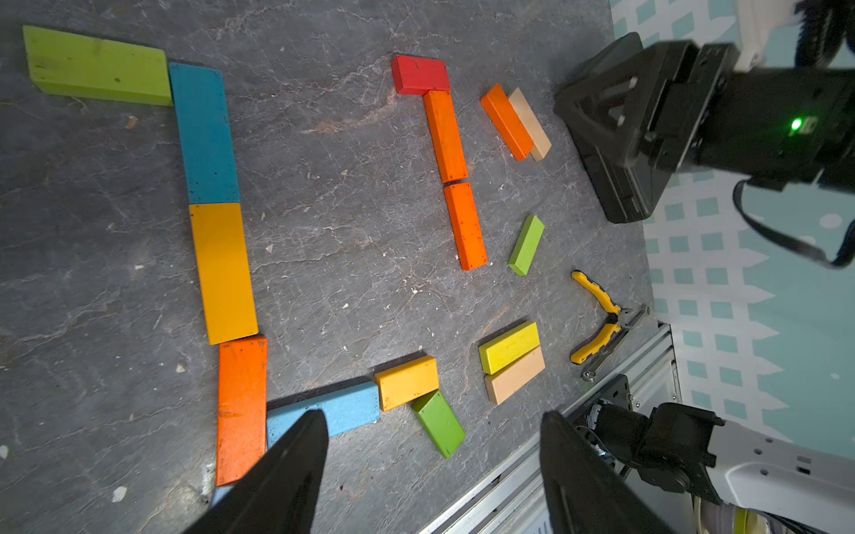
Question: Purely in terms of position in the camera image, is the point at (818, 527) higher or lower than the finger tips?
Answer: lower

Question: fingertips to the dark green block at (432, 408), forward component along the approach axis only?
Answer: 134 mm

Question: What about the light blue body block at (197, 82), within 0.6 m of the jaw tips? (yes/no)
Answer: yes

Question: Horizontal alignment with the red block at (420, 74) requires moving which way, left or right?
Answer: left

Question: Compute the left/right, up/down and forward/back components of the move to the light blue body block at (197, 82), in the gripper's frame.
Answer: left 161 mm, up 97 mm, forward 173 mm

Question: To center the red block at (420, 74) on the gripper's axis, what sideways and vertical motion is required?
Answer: left 11 mm, up 108 mm

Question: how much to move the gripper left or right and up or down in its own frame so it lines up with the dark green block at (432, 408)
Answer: right 1 mm, down 163 mm

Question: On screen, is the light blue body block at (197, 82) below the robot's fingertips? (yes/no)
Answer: no

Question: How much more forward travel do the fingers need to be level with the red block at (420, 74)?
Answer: 291 mm

